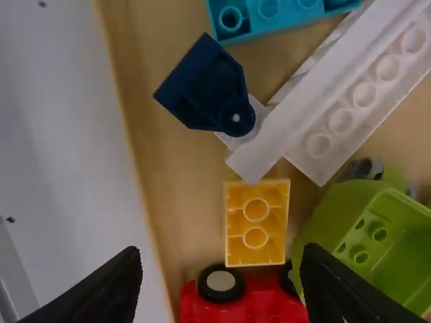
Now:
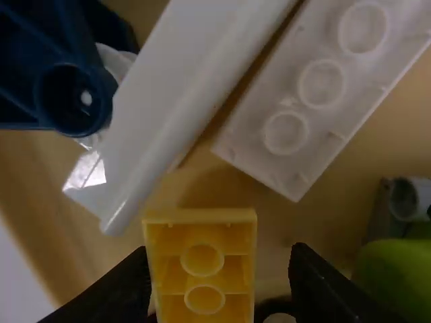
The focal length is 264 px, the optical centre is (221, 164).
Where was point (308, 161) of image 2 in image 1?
[330, 163]
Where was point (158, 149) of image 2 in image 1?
[281, 145]
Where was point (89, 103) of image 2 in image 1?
[238, 120]
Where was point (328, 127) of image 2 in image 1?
[343, 144]
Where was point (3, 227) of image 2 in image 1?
[121, 195]
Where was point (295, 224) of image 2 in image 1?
[314, 205]
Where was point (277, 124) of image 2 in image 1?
[316, 140]
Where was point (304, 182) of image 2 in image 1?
[326, 175]
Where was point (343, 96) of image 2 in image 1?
[352, 128]
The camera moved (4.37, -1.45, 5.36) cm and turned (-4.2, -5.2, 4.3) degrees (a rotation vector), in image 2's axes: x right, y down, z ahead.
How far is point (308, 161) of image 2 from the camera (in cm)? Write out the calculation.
Match in image 1: (330, 163)
Lens distortion: small
Without the rotation = (330, 163) rotated by (4.2, 5.2, -4.3) degrees = (359, 134)
Disparity in x = 359 - 308 = 51 px
Pixels from centre = 359 - 221 = 138 px
Depth = (focal length * move right - pixels from centre * move ahead) / disparity = (264 * 4.37 - 138 * 5.36) / 51 = (1153.68 - 739.68) / 51 = 414 / 51 = 8.1 cm
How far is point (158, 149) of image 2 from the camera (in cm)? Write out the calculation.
Match in image 1: (281, 145)
Lens distortion: small
Without the rotation = (281, 145) rotated by (4.2, 5.2, -4.3) degrees = (305, 119)
Disparity in x = 305 - 158 = 147 px
Pixels from centre = 305 - 221 = 84 px
Depth = (focal length * move right - pixels from centre * move ahead) / disparity = (264 * 4.37 - 84 * 5.36) / 147 = (1153.68 - 450.24) / 147 = 703.44 / 147 = 4.8 cm
